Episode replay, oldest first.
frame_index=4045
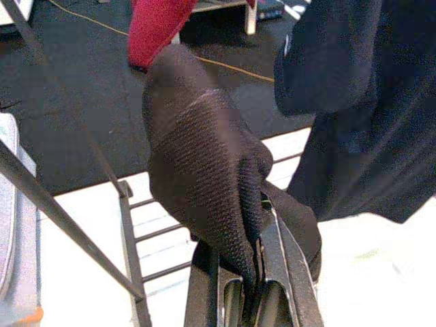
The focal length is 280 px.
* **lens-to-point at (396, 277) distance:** 781 mm
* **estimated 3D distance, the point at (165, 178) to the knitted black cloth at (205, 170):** 15 mm
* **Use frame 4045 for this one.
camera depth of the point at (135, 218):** 858 mm
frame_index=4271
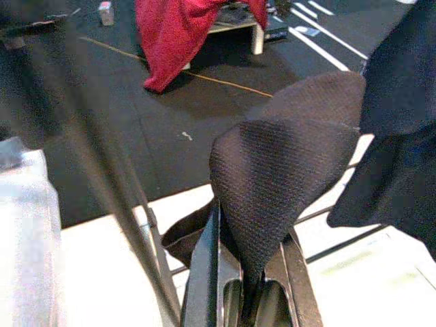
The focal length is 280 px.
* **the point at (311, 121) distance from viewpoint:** 75 mm
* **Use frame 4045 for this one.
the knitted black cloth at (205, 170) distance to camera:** 67 mm
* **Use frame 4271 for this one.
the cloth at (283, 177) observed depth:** 69 mm
